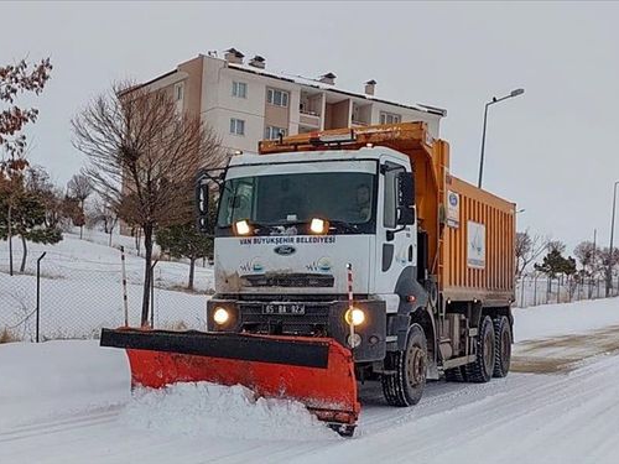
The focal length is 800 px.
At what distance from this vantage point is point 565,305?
38.3 m

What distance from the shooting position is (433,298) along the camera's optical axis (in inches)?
400

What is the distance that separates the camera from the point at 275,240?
873 centimetres

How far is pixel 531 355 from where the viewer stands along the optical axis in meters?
17.5

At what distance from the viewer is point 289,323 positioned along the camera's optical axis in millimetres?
8515

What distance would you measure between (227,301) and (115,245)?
39.9 metres

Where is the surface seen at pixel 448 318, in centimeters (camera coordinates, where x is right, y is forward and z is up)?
(193, 1110, -120)

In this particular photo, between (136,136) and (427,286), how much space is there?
830 centimetres

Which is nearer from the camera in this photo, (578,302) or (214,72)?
(578,302)

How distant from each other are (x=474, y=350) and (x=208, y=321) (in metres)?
4.99

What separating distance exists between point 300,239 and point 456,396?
365 centimetres

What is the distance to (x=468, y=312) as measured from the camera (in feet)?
39.5

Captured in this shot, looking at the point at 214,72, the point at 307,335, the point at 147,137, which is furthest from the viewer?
the point at 214,72

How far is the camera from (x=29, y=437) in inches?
283

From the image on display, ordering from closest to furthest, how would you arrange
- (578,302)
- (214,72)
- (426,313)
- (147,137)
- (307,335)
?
(307,335), (426,313), (147,137), (578,302), (214,72)

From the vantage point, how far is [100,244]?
47293mm

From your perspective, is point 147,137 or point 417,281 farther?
point 147,137

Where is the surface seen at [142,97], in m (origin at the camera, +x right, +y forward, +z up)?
(-3.45, 16.57, 2.79)

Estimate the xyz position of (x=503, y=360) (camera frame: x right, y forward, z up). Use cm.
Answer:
(324, 1340, -215)

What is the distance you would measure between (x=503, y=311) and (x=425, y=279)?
4650 mm

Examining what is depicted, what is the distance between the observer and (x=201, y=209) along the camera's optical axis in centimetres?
949

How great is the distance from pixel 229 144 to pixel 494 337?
125ft

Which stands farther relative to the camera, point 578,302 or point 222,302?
point 578,302
